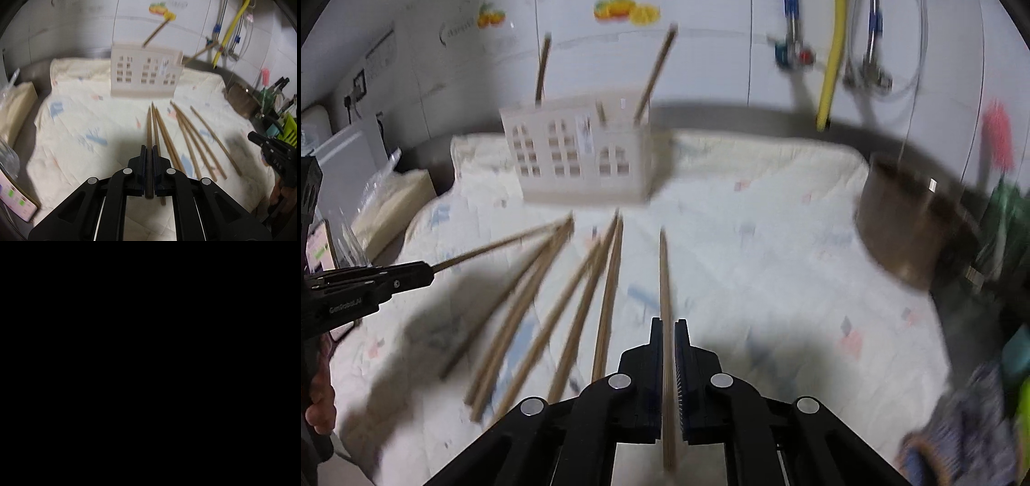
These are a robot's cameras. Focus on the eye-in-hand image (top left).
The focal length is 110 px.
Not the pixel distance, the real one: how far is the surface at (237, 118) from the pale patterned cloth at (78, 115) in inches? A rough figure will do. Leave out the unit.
20
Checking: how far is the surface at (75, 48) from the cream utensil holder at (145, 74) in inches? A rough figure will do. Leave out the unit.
10
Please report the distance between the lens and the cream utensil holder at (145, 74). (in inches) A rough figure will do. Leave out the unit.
10
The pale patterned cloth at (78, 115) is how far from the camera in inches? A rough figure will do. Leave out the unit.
9
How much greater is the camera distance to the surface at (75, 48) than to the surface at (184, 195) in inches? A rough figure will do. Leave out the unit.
8
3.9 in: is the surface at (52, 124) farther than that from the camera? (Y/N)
Y
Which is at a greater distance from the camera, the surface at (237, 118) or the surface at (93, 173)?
surface at (237, 118)
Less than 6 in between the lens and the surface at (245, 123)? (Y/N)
N
